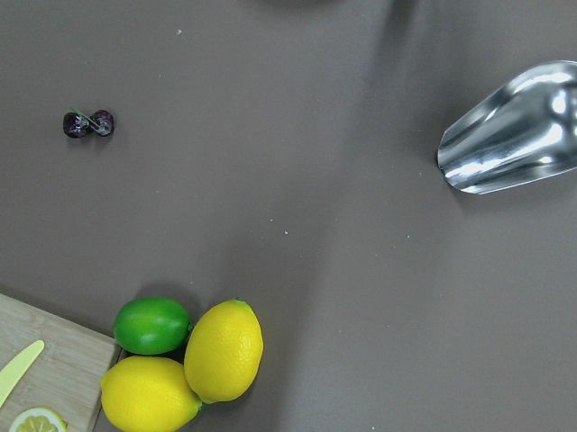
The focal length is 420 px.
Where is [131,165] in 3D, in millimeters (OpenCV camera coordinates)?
(-167, -52, 440)

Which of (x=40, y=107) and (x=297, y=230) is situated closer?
(x=297, y=230)

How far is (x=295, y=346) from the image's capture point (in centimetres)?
40.4

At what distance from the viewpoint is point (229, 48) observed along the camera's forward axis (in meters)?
0.443

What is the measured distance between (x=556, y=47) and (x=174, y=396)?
48.9cm

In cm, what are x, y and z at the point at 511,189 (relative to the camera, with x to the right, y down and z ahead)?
(21.2, -2.4, 39.9)

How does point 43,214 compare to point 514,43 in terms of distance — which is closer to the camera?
point 514,43

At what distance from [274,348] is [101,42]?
0.378m

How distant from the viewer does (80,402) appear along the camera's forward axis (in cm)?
40.2

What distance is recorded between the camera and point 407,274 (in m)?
0.401

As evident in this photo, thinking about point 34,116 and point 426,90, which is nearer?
point 426,90

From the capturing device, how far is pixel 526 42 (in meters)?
0.412

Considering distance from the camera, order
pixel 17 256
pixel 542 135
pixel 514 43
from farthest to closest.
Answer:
pixel 17 256 → pixel 514 43 → pixel 542 135

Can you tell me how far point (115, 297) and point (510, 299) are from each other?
1.266ft

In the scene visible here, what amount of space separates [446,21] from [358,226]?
228 millimetres

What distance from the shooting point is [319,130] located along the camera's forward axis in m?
0.423

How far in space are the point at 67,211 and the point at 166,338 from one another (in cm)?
18.2

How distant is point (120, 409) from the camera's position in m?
0.355

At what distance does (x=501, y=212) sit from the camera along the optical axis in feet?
1.306

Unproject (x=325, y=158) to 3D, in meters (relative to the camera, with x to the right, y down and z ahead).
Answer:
(0.036, -0.056, 0.420)

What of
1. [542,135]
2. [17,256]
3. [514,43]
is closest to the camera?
[542,135]

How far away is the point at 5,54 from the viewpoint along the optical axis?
469mm

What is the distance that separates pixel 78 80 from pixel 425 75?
370 millimetres
